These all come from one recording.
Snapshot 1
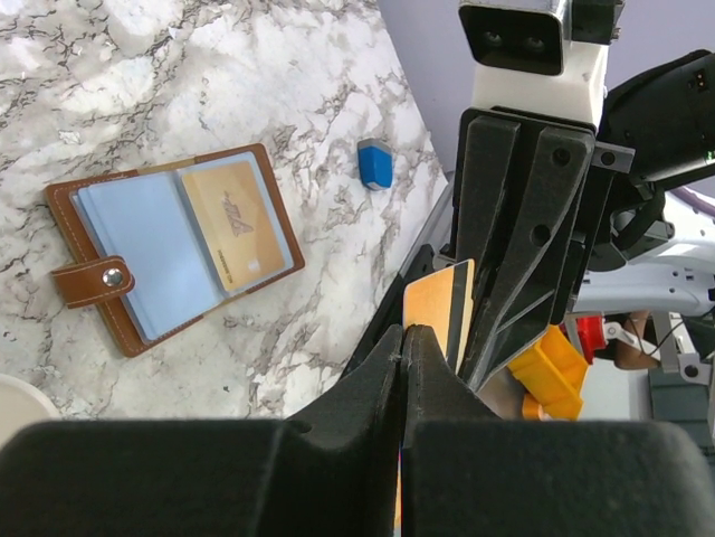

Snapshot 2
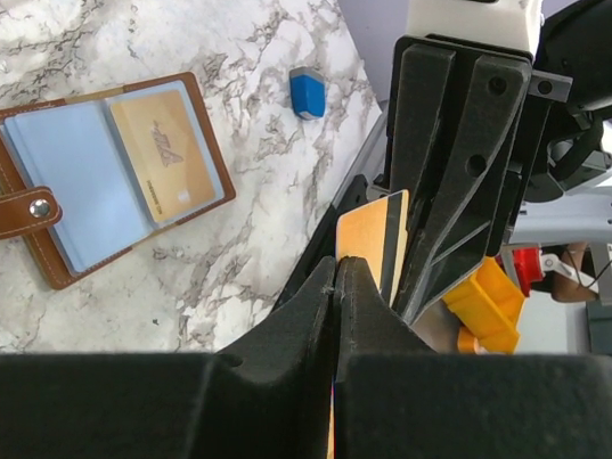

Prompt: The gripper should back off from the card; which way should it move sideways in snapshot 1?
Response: right

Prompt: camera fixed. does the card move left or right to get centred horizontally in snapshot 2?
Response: right

